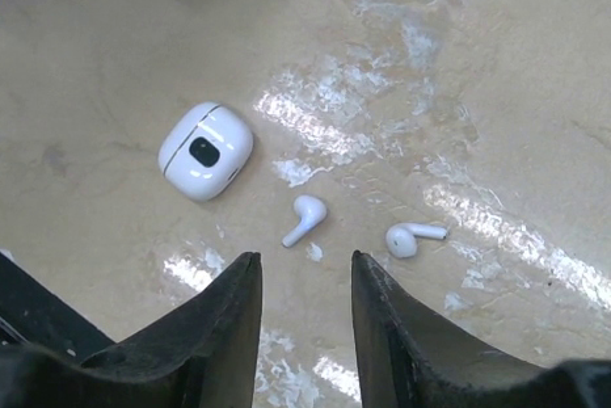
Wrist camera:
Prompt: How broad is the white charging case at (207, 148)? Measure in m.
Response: ~0.052 m

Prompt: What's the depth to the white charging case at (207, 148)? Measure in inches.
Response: ~11.2 in

